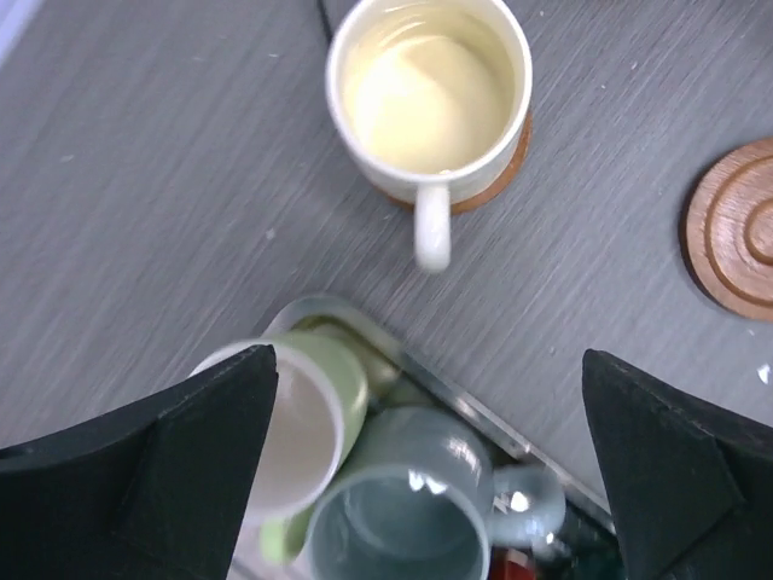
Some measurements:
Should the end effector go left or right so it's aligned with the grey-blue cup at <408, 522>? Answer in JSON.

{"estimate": "left"}

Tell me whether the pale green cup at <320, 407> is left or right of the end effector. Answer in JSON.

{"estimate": "left"}

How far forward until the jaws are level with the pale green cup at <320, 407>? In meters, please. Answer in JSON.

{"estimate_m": 0.031}

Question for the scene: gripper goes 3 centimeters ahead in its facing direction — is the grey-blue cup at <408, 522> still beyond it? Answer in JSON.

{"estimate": false}

